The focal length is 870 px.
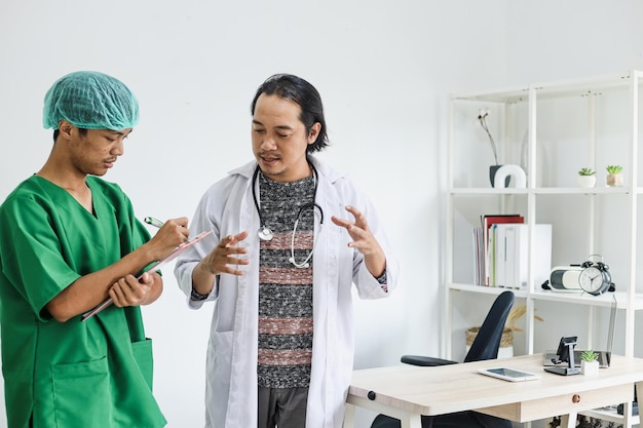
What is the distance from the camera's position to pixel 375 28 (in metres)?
3.90

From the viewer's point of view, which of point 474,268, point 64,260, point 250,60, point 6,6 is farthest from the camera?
point 474,268

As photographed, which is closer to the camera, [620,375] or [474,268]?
[620,375]

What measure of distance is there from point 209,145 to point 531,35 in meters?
1.77

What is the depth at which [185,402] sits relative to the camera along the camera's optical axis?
11.0 feet

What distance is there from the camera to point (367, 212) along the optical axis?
2.44 metres

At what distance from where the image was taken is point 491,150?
435 centimetres

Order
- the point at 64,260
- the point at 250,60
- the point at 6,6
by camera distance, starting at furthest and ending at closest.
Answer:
the point at 250,60 → the point at 6,6 → the point at 64,260

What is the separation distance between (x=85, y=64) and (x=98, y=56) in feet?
0.18

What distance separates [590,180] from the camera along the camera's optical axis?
3.63 meters

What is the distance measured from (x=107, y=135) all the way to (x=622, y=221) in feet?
8.75

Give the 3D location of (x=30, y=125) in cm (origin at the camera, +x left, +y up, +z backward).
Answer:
(99, 30, -296)

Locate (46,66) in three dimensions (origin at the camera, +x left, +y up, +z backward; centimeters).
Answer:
(94, 51, -298)

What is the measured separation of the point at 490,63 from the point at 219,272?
8.55 feet

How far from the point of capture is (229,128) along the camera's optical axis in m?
3.46

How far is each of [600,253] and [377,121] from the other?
3.80 feet

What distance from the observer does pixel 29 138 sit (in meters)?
2.96

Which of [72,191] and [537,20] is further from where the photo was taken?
[537,20]

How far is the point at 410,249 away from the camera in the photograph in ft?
13.3

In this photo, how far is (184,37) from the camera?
3309 millimetres

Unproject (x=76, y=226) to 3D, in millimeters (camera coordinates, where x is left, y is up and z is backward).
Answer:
(509, -26, -1811)

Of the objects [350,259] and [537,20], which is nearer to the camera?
[350,259]

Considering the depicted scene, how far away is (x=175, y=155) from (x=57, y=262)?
162 cm
